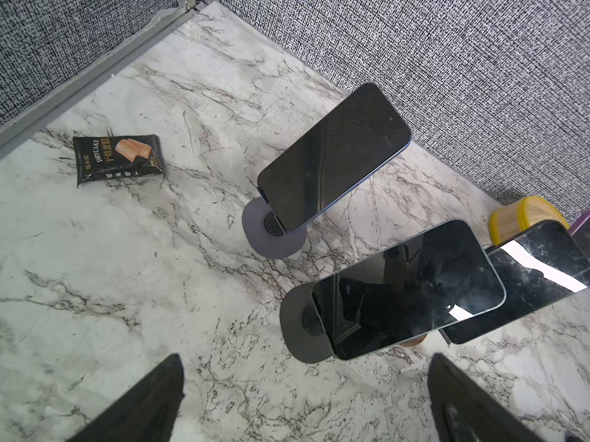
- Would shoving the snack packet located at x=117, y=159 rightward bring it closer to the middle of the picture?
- yes
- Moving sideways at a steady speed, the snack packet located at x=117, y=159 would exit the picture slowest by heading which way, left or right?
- right
